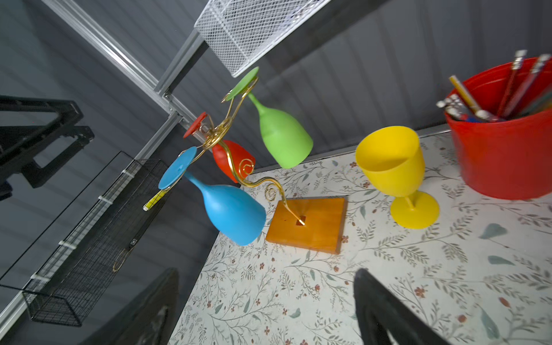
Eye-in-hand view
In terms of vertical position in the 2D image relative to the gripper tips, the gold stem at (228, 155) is further up.
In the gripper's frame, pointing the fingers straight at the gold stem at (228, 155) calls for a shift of 68mm left and 61mm down.
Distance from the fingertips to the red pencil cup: 336mm.
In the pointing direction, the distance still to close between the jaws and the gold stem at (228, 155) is 288mm.
